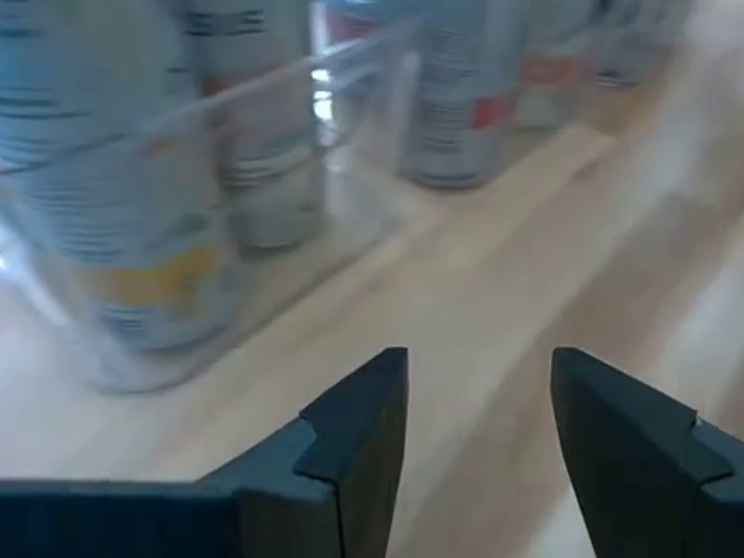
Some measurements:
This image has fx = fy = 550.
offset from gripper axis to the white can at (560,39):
Right: 5 cm and up: 8 cm.
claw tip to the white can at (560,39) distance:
24 cm.
